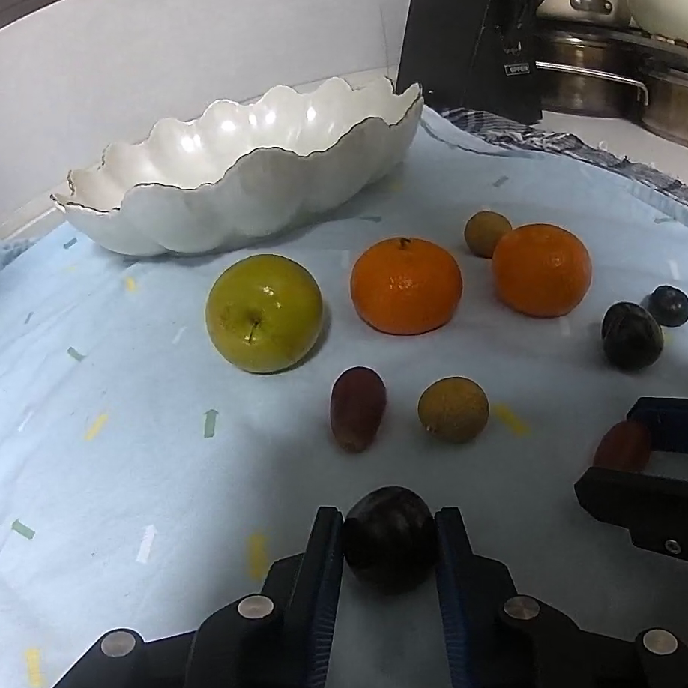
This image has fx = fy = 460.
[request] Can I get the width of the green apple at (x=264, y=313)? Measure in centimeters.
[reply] Around 4.6cm.
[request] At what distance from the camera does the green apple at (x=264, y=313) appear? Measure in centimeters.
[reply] Around 16.3cm.
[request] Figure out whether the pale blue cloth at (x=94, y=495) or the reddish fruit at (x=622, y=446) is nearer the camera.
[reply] The reddish fruit.
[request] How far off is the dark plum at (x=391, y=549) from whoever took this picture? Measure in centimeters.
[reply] Around 11.0cm.
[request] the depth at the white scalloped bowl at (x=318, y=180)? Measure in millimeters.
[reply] Around 226mm.
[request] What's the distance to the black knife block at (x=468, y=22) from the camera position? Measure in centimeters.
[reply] Around 33.1cm.
